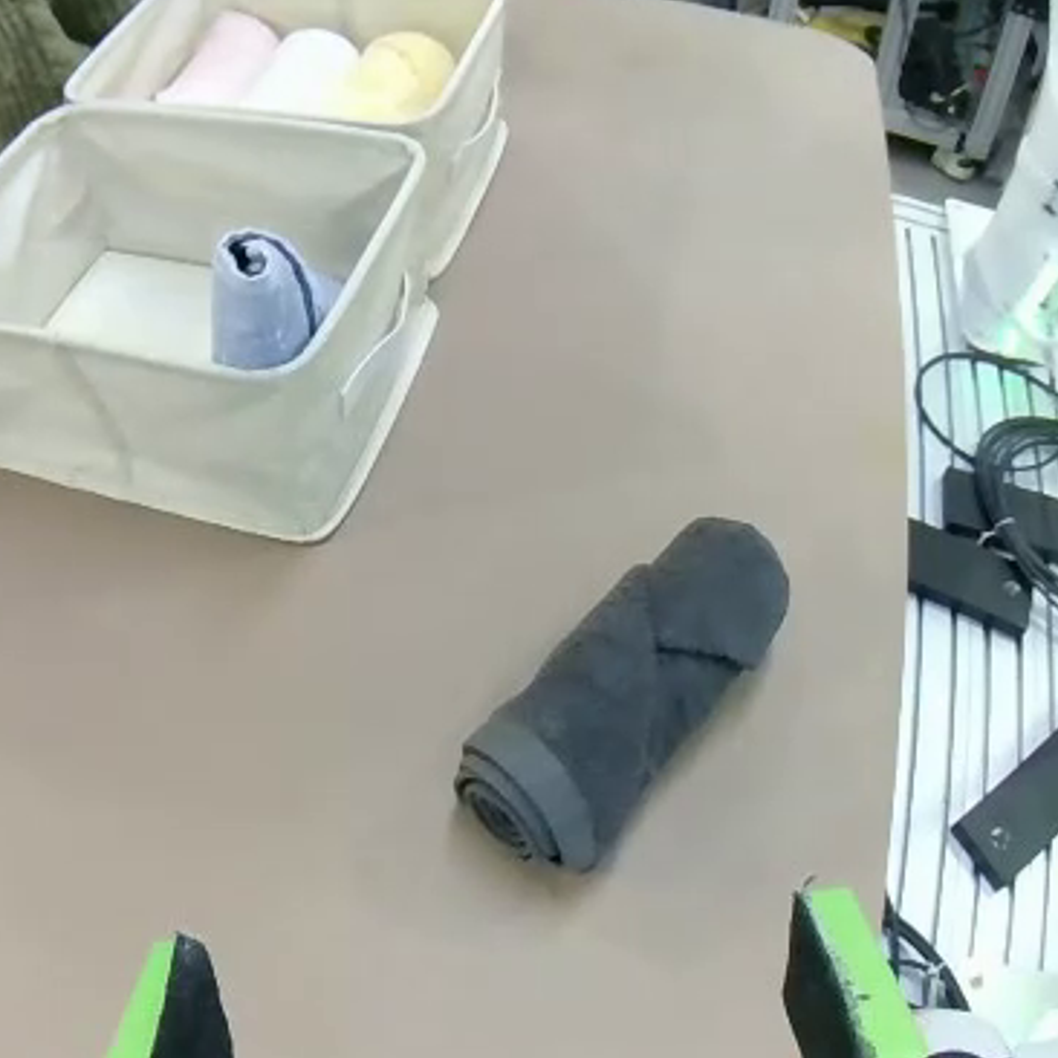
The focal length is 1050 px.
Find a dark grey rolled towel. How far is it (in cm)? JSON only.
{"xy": [631, 698], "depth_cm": 47.1}
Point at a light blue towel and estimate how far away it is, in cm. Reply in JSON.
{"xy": [258, 299], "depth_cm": 46.1}
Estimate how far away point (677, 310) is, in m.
0.696
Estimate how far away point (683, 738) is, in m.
0.498
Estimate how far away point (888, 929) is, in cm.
61.2
